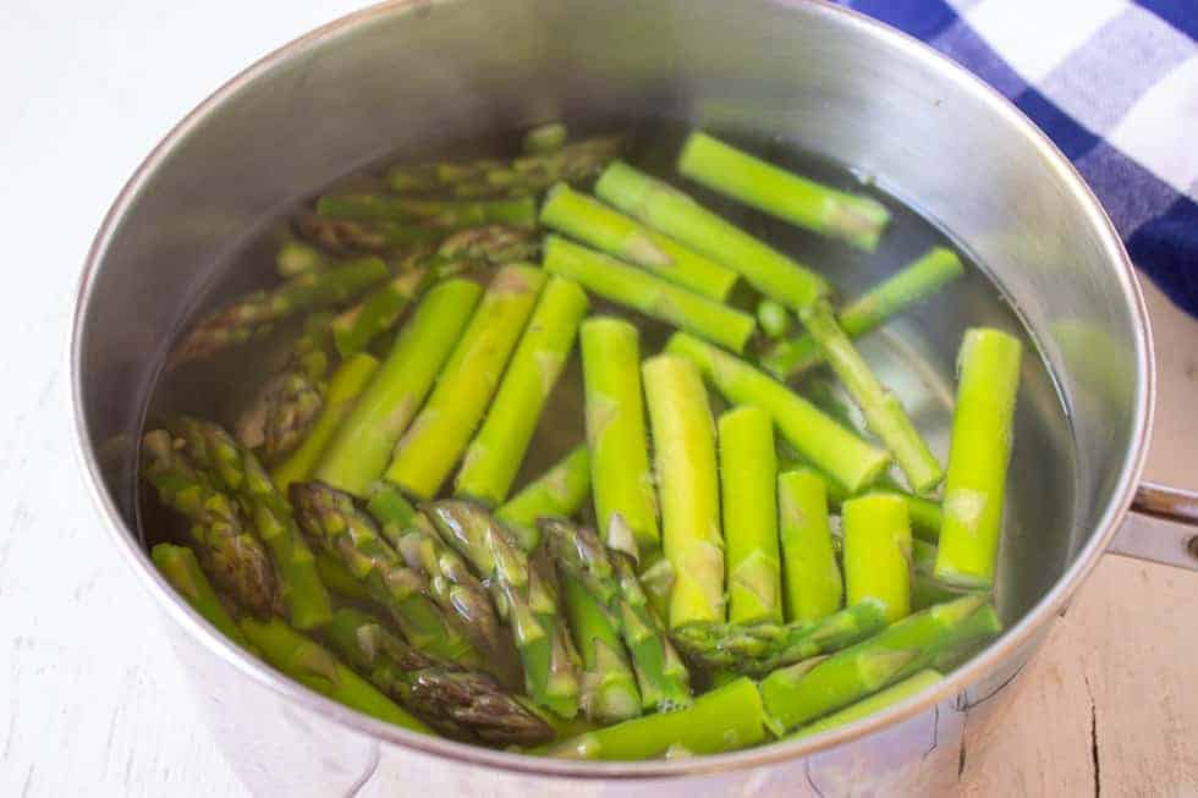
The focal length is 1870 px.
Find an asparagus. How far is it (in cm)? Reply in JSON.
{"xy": [686, 486], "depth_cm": 35.1}
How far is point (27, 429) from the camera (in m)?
0.385
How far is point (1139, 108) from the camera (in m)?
0.404
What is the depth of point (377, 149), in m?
0.409
